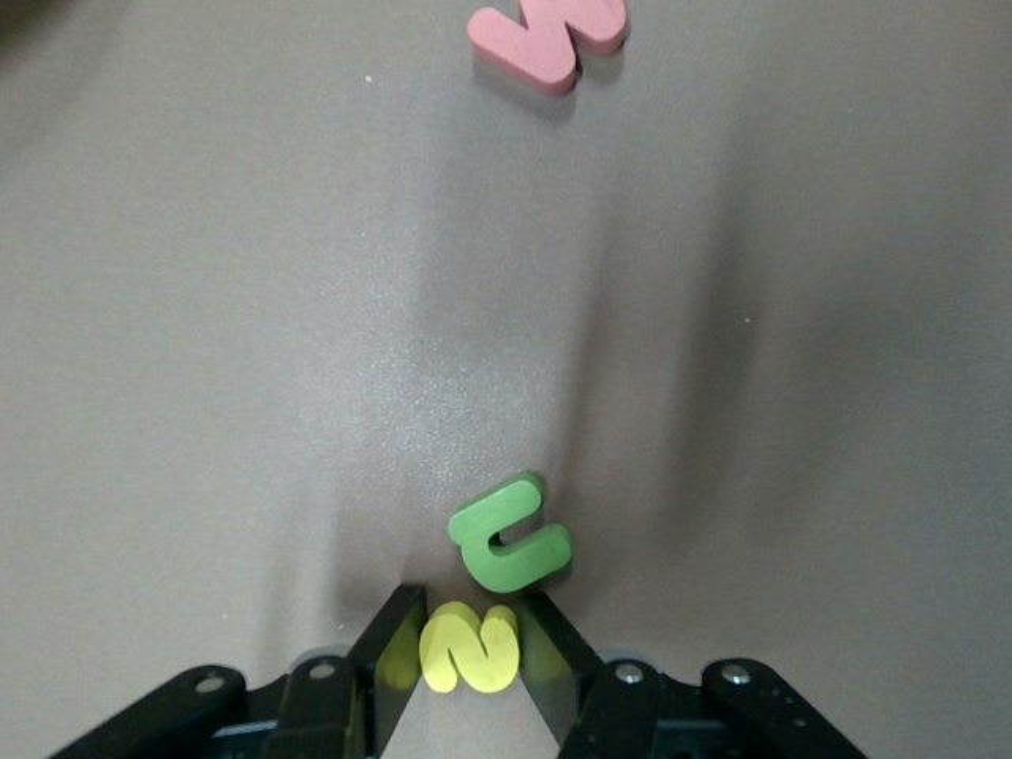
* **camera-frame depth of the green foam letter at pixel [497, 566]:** 145 millimeters
